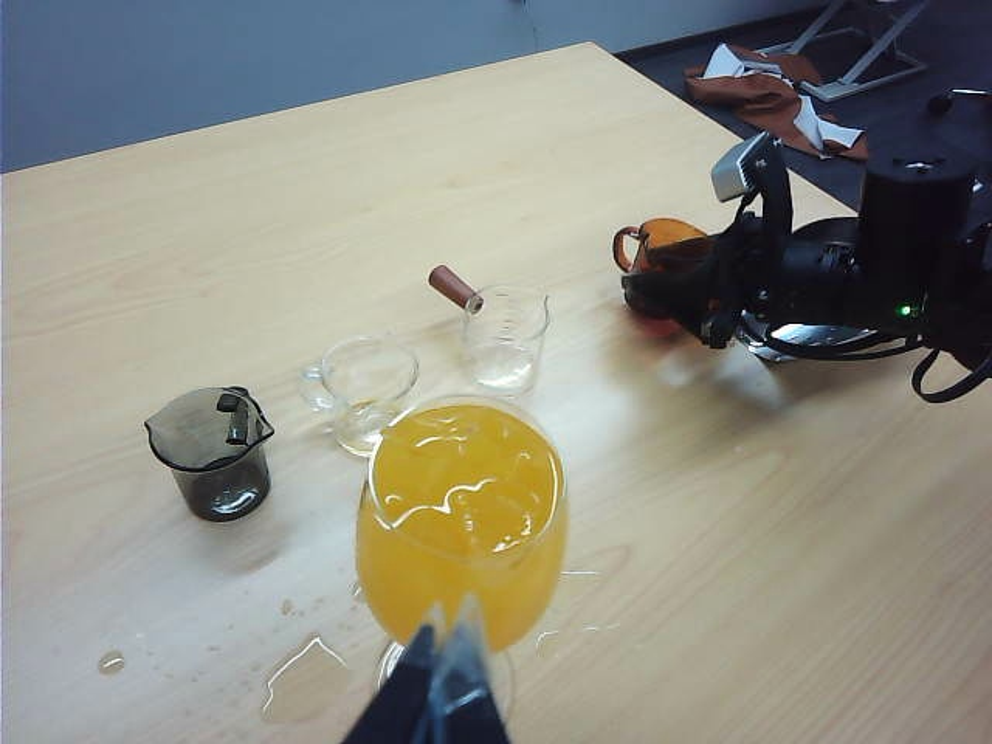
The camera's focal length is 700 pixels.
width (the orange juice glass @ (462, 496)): 6.8 centimetres
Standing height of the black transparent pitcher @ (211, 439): 6.3 centimetres
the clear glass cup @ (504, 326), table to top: 3.3 centimetres
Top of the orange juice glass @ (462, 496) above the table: 20.3 centimetres
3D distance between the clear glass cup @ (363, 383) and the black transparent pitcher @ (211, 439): 11.2 centimetres
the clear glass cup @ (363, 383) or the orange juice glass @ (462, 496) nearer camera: The orange juice glass
